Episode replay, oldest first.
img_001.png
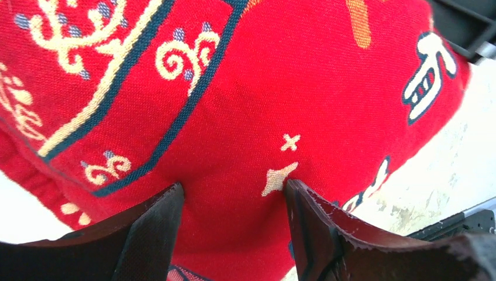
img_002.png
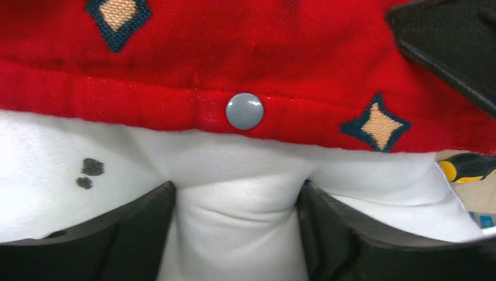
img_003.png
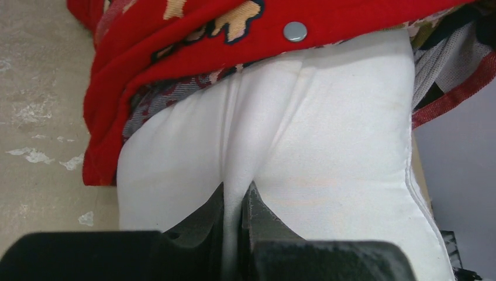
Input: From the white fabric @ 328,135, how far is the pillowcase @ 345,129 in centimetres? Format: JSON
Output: {"estimate_cm": 1.5}
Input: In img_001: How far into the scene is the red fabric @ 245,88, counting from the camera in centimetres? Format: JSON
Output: {"estimate_cm": 12.4}
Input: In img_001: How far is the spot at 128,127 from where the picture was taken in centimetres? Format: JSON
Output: {"estimate_cm": 12.1}
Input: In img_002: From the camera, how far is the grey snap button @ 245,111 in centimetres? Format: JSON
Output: {"estimate_cm": 10.0}
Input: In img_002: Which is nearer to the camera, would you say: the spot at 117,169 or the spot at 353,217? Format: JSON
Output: {"estimate": "spot at 353,217"}
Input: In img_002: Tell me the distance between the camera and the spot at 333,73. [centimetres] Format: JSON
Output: {"estimate_cm": 10.5}
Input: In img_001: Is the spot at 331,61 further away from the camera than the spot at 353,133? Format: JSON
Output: {"estimate": false}
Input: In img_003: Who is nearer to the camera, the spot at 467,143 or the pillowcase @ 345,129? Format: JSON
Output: {"estimate": "pillowcase @ 345,129"}
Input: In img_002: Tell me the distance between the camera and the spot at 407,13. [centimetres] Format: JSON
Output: {"estimate_cm": 10.1}
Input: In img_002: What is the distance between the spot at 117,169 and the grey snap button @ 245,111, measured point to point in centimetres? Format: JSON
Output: {"estimate_cm": 6.5}
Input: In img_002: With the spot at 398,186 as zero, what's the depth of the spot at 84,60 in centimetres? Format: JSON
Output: {"estimate_cm": -3.3}
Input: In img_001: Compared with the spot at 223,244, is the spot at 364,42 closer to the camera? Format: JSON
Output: {"estimate": true}
